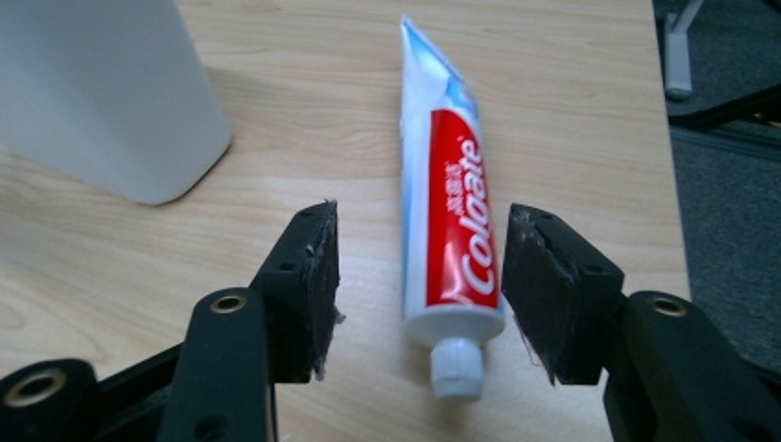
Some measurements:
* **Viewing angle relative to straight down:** 36 degrees
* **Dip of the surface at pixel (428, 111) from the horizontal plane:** 28 degrees
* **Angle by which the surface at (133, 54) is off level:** 86 degrees
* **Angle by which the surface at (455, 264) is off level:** 5 degrees
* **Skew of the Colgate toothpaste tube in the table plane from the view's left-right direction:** 90 degrees
